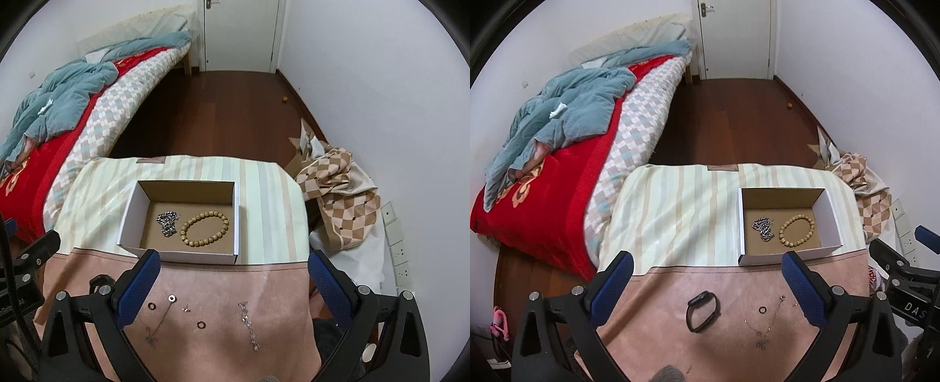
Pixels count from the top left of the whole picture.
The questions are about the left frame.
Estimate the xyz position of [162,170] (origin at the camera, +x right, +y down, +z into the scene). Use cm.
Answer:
(-15.6, -6.3, 37.1)

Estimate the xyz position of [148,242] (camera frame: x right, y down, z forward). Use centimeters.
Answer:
(-15.6, 7.7, 29.6)

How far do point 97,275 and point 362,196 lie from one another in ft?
2.722

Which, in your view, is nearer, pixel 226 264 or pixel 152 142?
pixel 226 264

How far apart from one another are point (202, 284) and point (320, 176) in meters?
0.523

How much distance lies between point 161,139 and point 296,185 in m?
1.010

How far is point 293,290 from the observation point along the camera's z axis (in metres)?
0.264

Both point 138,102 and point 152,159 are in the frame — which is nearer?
point 152,159

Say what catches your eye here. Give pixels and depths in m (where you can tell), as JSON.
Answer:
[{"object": "silver chain", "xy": [167, 222]}, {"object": "open cardboard box", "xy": [132, 212], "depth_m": 0.267}, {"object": "silver bracelet", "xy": [249, 326]}, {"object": "thin necklace", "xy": [161, 319]}, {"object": "wooden bead bracelet", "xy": [205, 228]}, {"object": "tiny stud", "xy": [185, 309], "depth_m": 0.242}]

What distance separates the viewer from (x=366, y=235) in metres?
0.526

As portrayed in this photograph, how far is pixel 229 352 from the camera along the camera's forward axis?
8.17 inches

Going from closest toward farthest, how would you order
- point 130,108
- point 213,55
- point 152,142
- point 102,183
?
point 102,183 < point 130,108 < point 152,142 < point 213,55

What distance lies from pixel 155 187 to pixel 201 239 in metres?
0.123

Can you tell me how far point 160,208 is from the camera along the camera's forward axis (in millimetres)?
331

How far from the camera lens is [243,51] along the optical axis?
1567 millimetres

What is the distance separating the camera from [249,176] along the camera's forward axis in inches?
14.71

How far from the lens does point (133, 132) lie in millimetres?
1117

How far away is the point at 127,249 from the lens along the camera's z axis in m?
0.231
